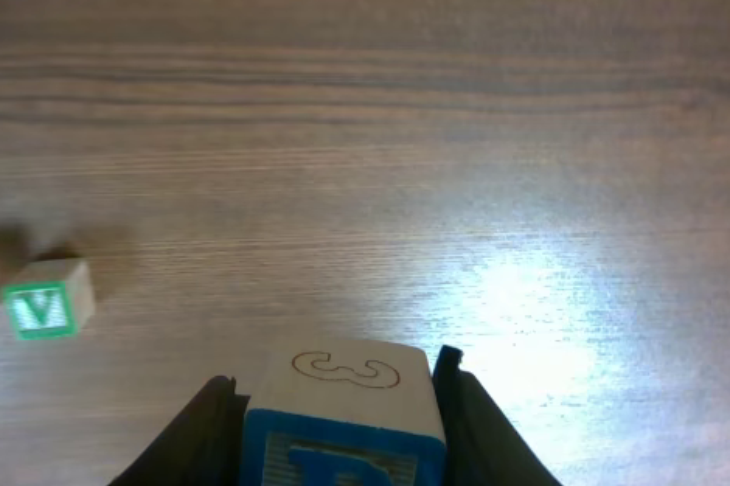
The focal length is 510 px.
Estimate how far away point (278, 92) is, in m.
0.256
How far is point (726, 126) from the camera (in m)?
0.286
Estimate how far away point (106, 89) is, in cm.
24.8
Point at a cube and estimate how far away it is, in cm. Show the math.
Pixel: (342, 438)
Opposite edges: (244, 420), (440, 420)
Size in pixels = 440 − 244 = 196 px
Physical size ≈ 2.8 cm
Depth = focal length × physical size / size in pixels = 510 × 2.8 / 196 = 7.3 cm
